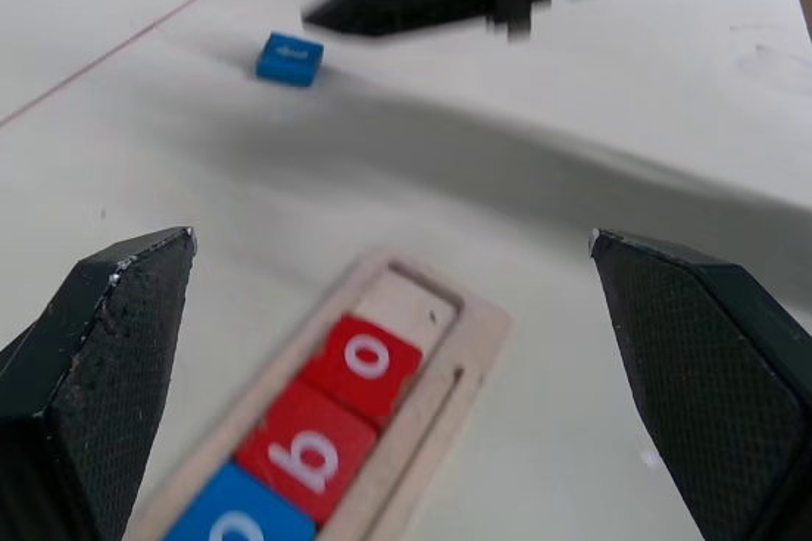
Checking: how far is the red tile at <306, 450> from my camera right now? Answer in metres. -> 0.166m
